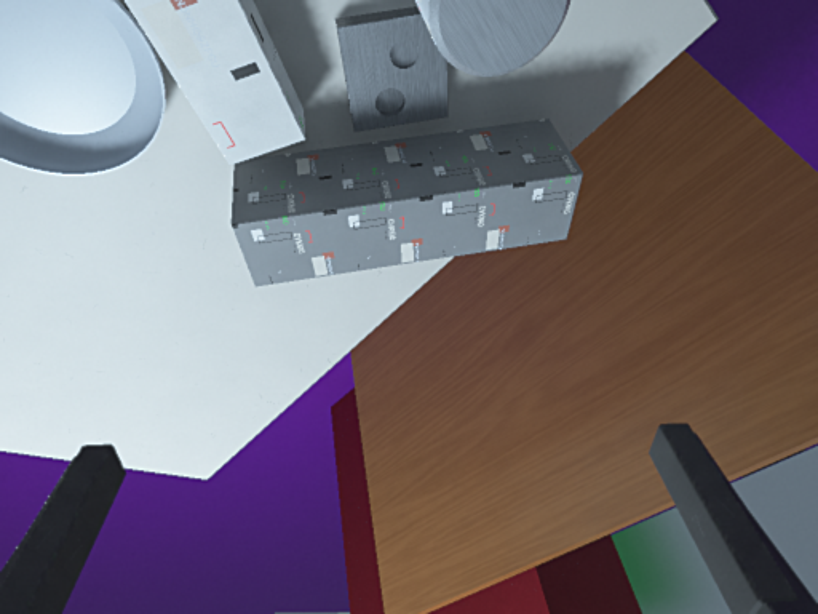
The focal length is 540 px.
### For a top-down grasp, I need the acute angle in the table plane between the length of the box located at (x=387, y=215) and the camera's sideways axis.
approximately 2 degrees

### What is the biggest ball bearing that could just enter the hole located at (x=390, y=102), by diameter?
approximately 0.9 in

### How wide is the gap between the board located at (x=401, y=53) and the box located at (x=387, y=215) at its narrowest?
approximately 0.7 in

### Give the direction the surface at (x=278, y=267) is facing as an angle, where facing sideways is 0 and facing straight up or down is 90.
approximately 90 degrees

